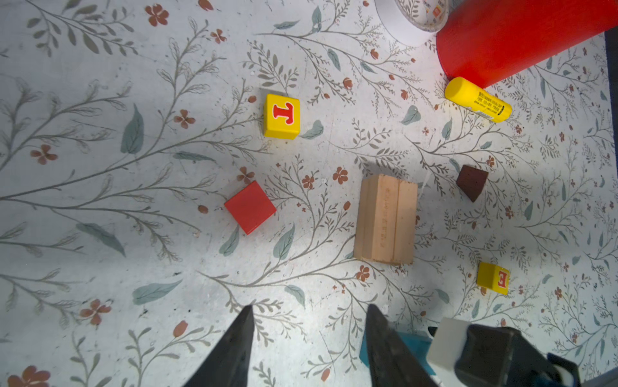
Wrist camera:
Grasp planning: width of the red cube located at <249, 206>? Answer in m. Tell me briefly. It measures about 0.030 m.
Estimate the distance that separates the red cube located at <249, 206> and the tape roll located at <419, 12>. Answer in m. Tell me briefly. Close to 0.316 m.
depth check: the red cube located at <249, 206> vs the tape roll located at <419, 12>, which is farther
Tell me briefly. The tape roll is the farther one.
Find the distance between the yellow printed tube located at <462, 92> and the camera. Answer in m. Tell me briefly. I'd say 0.266 m.
